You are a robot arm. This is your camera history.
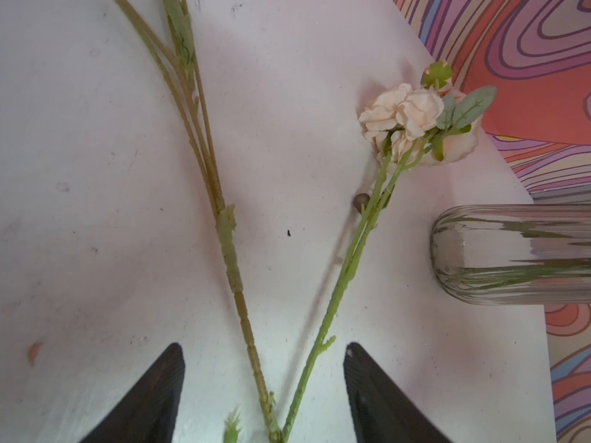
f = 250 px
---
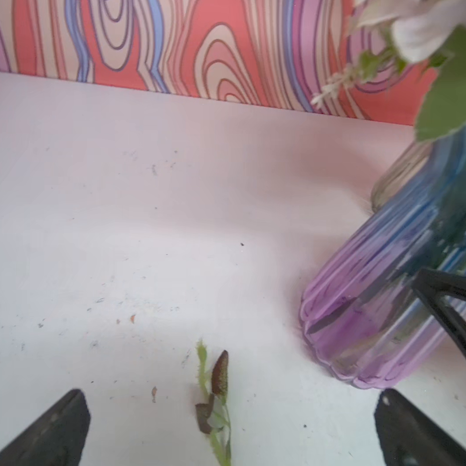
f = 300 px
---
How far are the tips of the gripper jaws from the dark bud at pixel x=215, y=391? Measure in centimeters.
15.3 cm
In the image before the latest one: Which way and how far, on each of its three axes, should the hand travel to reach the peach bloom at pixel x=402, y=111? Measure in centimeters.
right: 11.9 cm, then up: 6.9 cm, then forward: 16.0 cm
